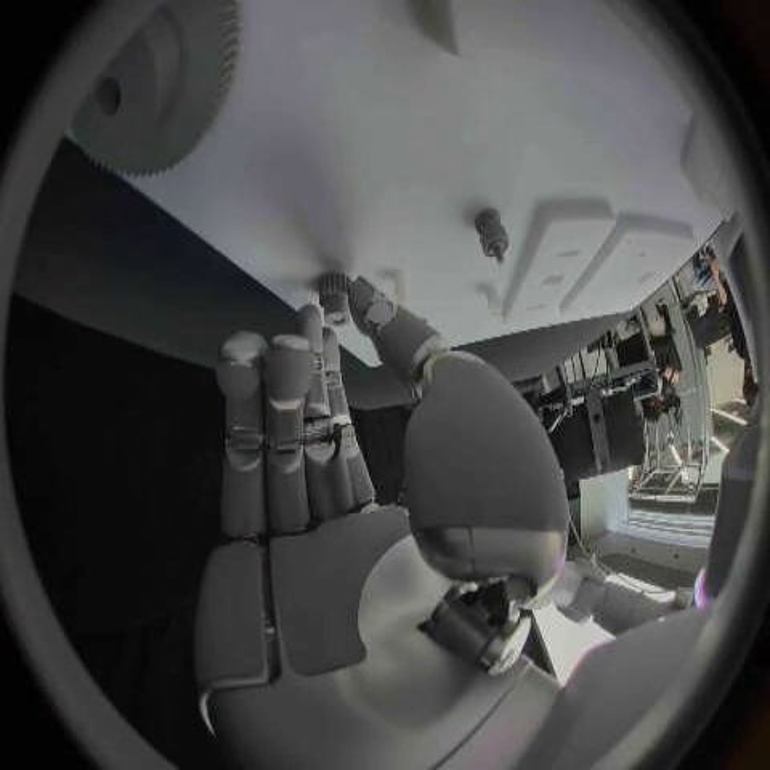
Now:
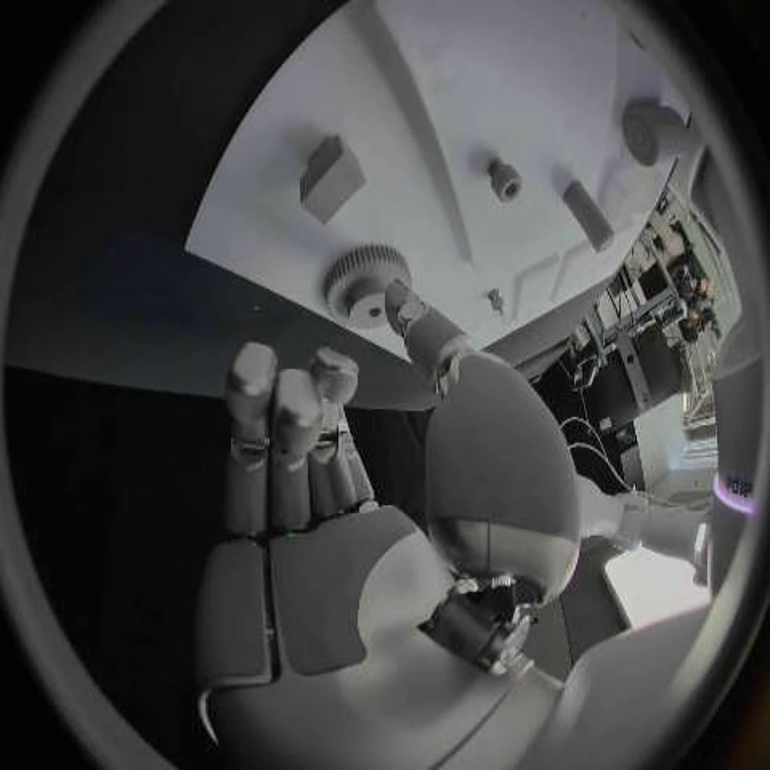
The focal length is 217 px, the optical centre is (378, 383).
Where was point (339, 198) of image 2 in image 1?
moved
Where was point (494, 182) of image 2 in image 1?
moved
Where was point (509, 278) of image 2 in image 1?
[525, 198]
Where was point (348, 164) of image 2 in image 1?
moved
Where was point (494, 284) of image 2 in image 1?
[494, 196]
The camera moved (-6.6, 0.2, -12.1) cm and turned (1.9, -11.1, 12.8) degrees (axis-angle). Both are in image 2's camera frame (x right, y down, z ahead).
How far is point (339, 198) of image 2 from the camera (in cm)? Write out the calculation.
Match in image 1: it moved, so can't triangulate
Depth by eye ≈ 6.5 cm
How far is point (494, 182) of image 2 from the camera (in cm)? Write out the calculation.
Match in image 1: it moved, so can't triangulate
Depth by eye ≈ 7.2 cm
